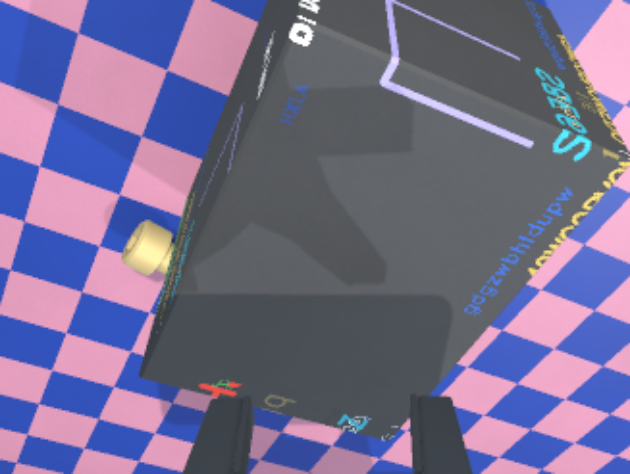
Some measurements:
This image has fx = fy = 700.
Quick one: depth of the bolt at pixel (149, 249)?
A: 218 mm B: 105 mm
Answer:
A
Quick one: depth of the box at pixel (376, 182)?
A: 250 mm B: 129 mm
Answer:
B
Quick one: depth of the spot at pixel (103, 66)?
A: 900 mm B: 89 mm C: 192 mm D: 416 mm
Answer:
C
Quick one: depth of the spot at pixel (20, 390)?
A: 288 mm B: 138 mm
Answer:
A
